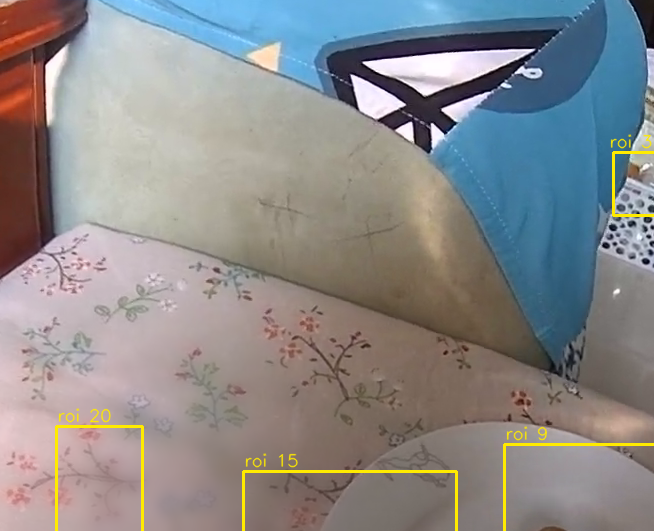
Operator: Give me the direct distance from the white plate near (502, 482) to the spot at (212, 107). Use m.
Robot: 0.245
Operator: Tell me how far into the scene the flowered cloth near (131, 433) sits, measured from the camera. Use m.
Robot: 0.328
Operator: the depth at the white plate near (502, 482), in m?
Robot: 0.328
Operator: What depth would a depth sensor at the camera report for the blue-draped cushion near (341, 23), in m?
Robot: 0.355
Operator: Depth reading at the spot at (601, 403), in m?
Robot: 0.390
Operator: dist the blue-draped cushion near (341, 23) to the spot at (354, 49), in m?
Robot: 0.014
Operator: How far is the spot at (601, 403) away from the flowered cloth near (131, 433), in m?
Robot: 0.250
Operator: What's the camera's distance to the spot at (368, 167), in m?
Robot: 0.387
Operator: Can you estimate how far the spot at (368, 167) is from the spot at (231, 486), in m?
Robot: 0.176
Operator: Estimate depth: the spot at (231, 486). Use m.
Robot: 0.312
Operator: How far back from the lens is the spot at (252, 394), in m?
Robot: 0.360
